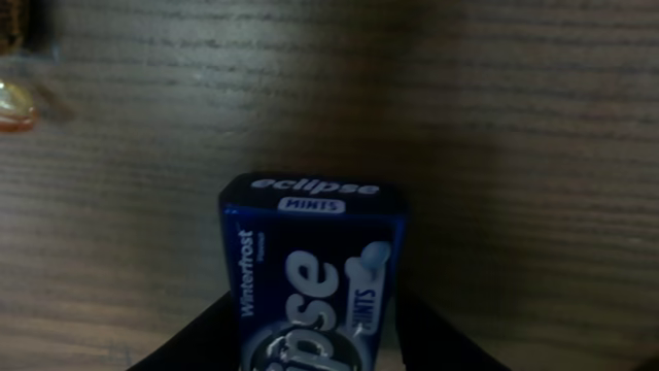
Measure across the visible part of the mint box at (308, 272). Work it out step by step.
Real span ~ 3.4 cm
Edges: (229, 272), (395, 272)
Span in the image = 395 - 229 = 166 px
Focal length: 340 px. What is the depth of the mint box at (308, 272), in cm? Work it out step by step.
Distance = focal length * real span / span in the image = 340 * 3.4 / 166 = 7.0 cm
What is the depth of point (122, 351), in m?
0.11
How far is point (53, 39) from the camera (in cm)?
7.7
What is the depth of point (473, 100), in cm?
7.7
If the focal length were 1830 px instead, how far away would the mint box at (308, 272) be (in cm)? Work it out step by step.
Distance = focal length * real span / span in the image = 1830 * 3.4 / 166 = 37.5 cm
